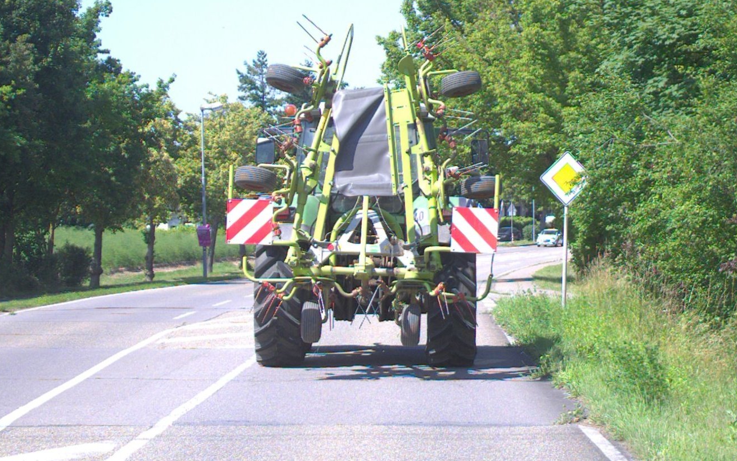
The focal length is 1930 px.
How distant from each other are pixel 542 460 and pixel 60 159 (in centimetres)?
4954

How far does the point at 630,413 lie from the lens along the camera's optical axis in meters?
13.5

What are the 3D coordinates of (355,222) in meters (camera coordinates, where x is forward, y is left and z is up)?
(19.05, 0.12, 0.08)

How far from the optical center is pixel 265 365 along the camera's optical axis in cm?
2034

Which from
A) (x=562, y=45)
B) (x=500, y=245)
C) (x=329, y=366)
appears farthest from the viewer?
(x=562, y=45)

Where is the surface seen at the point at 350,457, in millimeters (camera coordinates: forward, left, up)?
(12208, 116, -1429)

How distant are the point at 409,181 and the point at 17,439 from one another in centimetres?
517

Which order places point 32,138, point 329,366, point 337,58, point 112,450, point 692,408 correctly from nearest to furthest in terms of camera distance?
1. point 112,450
2. point 692,408
3. point 337,58
4. point 329,366
5. point 32,138

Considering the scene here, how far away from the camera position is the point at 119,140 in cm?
6325

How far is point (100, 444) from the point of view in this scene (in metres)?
13.0

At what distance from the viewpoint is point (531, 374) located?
19.1 m

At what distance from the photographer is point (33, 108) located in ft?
176

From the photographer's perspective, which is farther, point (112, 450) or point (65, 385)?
point (65, 385)

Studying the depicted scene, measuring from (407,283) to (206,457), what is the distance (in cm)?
756

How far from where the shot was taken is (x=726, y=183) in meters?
20.5

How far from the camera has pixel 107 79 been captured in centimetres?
6144

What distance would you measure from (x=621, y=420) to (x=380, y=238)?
264 inches

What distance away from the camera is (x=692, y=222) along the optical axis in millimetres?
21293

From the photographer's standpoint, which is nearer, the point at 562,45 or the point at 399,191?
the point at 399,191

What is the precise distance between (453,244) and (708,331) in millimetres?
5513

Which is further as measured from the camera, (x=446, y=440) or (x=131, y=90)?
(x=131, y=90)

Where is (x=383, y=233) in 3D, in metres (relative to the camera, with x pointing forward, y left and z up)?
(17.71, -0.14, -0.03)

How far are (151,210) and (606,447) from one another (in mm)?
65203
